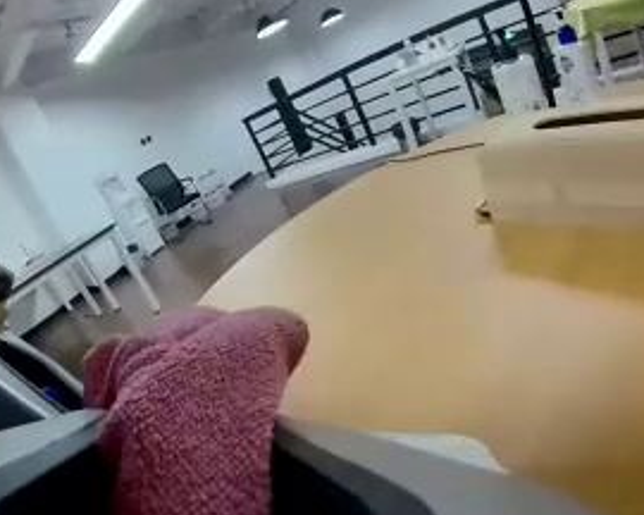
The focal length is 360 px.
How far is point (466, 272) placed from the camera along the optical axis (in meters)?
0.361

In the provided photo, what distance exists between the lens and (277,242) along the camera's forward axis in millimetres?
628

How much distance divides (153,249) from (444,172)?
3.782m

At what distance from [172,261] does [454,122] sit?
2840mm

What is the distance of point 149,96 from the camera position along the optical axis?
396.1 centimetres

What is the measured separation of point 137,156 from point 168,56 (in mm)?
1625

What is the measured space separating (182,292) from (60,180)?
6.521ft

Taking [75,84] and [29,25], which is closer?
[29,25]

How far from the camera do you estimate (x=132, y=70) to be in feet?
12.393

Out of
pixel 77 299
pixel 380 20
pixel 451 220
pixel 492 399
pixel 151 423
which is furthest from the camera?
pixel 380 20

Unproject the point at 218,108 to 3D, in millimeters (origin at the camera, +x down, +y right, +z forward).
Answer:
(-2175, -1402, 4822)

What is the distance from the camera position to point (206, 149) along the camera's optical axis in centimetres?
465.8

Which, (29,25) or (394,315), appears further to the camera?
(29,25)

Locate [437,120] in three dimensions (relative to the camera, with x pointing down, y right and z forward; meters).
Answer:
(-1.202, 1.085, 3.265)

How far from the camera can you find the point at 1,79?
7.855 feet

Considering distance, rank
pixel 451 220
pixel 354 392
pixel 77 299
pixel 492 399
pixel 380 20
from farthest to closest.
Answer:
pixel 380 20 > pixel 77 299 > pixel 451 220 > pixel 354 392 > pixel 492 399

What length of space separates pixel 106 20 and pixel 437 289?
3.407 metres

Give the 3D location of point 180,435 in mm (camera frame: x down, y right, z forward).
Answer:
(41, -29, 72)

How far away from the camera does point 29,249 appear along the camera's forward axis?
2732 millimetres

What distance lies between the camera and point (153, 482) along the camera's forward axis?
66 mm

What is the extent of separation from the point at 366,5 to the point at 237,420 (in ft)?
19.909

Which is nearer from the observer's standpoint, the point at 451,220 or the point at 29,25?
the point at 451,220

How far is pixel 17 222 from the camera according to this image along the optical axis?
2645mm
